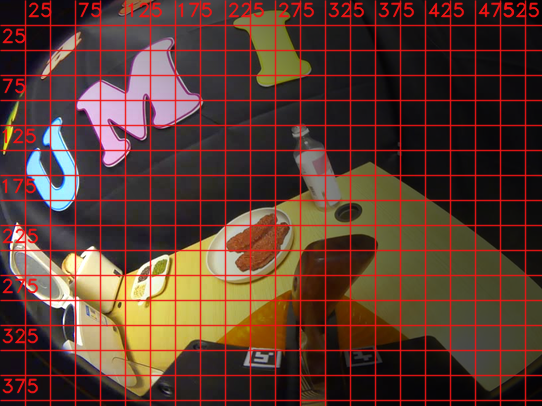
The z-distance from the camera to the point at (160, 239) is 627 millimetres.
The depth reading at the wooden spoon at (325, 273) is 79 millimetres.
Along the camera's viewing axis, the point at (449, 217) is 259 millimetres out.
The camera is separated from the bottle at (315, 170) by 378 millimetres.
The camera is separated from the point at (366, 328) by 82 millimetres.
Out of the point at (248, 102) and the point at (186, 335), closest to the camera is the point at (186, 335).
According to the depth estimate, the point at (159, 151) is 510 millimetres from the camera.
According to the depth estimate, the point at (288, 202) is 539 millimetres from the camera.
